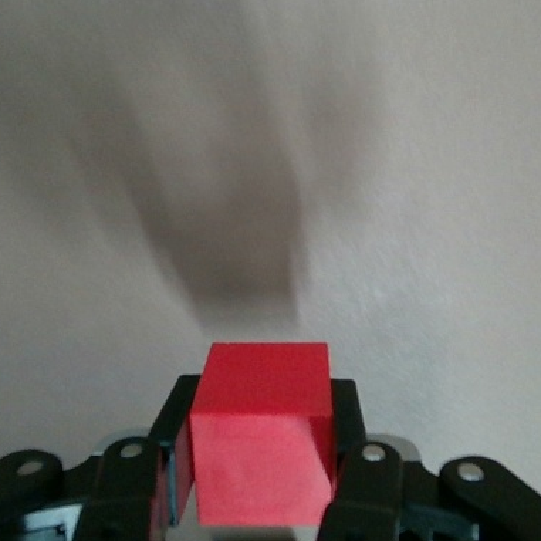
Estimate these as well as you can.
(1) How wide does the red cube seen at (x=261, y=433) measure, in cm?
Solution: 3cm, roughly.
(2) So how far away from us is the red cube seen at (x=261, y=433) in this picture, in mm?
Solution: Roughly 130mm.
